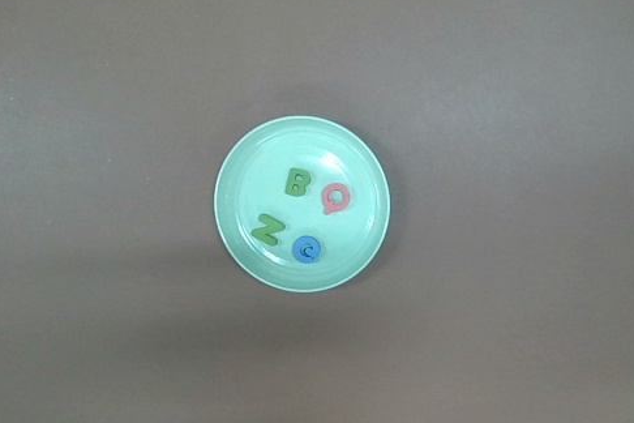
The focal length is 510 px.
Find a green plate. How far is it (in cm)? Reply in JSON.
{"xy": [300, 186], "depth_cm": 58.6}
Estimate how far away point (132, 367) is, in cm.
63.0
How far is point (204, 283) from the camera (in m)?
0.61
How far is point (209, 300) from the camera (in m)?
0.61
